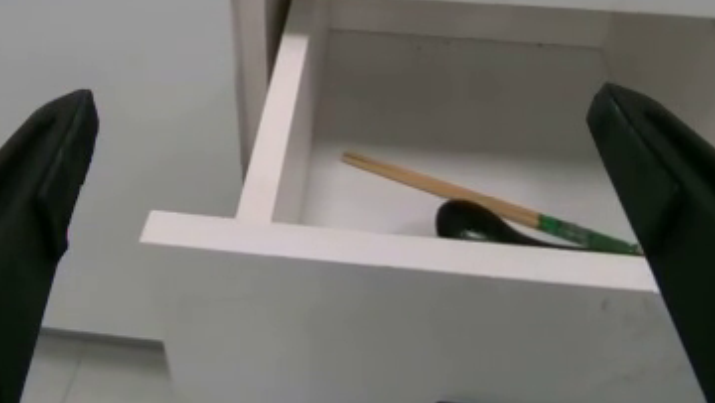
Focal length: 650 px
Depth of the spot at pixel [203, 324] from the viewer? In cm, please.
Relative to the camera, the spot at pixel [203, 324] sits at a depth of 29.5 centimeters.
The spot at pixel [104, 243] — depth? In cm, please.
The camera is separated from the spot at pixel [104, 243] by 56.0 centimeters.
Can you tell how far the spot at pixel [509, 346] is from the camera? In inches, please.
The camera is separated from the spot at pixel [509, 346] by 11.5 inches.
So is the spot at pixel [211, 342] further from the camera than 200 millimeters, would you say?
Yes
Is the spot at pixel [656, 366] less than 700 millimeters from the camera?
Yes
